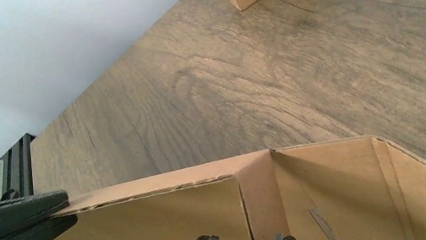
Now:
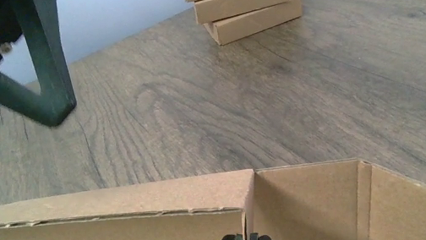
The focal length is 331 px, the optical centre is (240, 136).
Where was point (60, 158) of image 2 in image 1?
[123, 160]
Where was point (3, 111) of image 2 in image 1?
[70, 124]
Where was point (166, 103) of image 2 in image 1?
[201, 87]
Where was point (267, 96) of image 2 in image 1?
[296, 59]
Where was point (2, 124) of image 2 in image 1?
[72, 136]
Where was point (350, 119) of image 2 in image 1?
[384, 67]
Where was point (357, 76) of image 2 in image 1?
[389, 13]
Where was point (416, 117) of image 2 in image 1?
out of view
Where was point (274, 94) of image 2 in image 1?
[302, 55]
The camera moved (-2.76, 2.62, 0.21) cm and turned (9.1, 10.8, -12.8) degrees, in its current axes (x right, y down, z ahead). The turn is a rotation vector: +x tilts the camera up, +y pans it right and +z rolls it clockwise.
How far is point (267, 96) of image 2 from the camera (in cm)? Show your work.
Same point in image 1: (296, 59)
Lens distortion: small
With the camera's turn undone = (296, 59) rotated by (-9.1, -10.8, 12.8) degrees = (242, 120)
Shift in x = 242 - 267 = -25 px
Pixels from centre = 242 - 240 = 2 px
Depth = (focal length * move right - pixels from centre * move ahead) / shift = (331 * (-2.76) - 2 * 0.21) / (-25) = (-913.56 - 0.42) / (-25) = -913.98 / (-25) = 36.6 cm
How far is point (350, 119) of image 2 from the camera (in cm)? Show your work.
Same point in image 1: (384, 67)
Lens distortion: small
With the camera's turn undone = (384, 67) rotated by (-9.1, -10.8, 12.8) degrees = (319, 147)
Shift in x = 319 - 350 = -31 px
Pixels from centre = 319 - 240 = 79 px
Depth = (focal length * move right - pixels from centre * move ahead) / shift = (331 * (-2.76) - 79 * 0.21) / (-31) = (-913.56 - 16.59) / (-31) = -930.15 / (-31) = 30.0 cm
